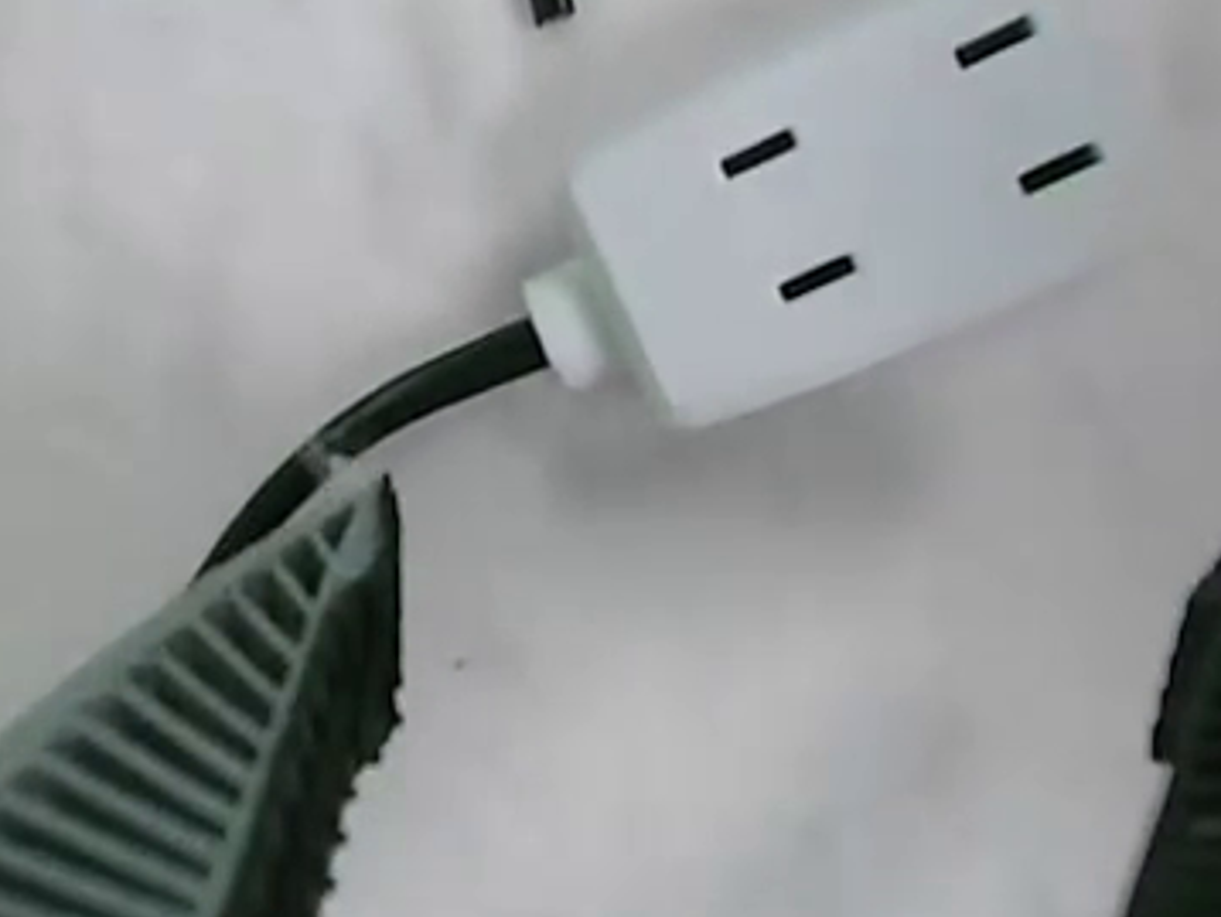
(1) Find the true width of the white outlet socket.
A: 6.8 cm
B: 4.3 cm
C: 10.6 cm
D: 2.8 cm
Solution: D
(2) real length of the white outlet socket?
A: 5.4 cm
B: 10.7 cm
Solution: A
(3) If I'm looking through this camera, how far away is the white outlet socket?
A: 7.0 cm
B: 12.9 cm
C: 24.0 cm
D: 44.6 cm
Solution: B
